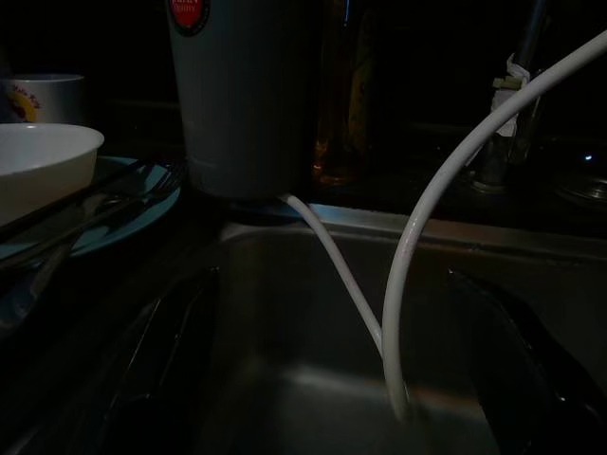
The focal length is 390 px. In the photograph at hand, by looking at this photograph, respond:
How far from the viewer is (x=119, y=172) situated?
0.322m

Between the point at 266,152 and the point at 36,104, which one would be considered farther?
the point at 36,104

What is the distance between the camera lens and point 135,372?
66mm

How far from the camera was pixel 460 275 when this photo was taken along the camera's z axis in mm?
99

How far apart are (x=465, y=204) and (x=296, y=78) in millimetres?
194

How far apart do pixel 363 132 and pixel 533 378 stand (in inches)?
13.66

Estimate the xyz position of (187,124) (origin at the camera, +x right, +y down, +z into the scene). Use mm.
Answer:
(-105, -86, 344)

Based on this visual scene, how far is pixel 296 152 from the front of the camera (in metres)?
0.366

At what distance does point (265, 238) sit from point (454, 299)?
0.862 ft

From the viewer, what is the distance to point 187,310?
80 mm

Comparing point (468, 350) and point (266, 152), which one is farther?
point (266, 152)

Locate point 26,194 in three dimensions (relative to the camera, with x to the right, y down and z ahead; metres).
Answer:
(-0.187, -0.016, 0.255)

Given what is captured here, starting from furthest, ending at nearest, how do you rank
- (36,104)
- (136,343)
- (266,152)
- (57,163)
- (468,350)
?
(36,104), (266,152), (57,163), (468,350), (136,343)

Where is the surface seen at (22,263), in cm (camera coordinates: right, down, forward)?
(-15.1, 2.4, 20.3)

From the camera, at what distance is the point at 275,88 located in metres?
0.325

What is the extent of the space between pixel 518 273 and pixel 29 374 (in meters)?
0.348

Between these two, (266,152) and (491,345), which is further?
(266,152)

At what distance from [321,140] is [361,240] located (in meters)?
0.123

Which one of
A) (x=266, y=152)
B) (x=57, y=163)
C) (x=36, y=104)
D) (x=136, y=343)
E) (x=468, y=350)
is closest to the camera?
(x=136, y=343)

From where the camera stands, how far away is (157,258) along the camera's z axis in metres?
0.291

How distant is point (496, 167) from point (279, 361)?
1.012 ft

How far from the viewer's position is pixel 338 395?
1.339 feet

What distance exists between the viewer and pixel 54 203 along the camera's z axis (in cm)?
26.4
